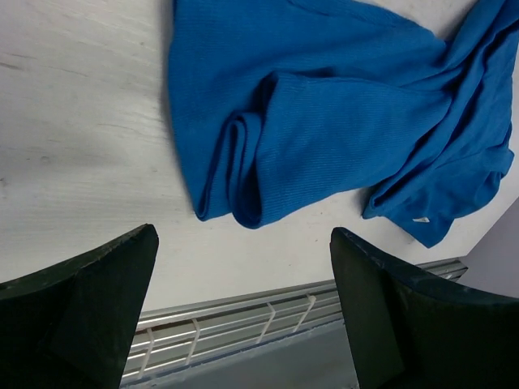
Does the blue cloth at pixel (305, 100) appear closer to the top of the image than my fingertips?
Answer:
yes
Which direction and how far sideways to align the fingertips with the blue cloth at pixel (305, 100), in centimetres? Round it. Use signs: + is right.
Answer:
4
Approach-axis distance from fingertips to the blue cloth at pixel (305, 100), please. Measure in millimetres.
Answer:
83
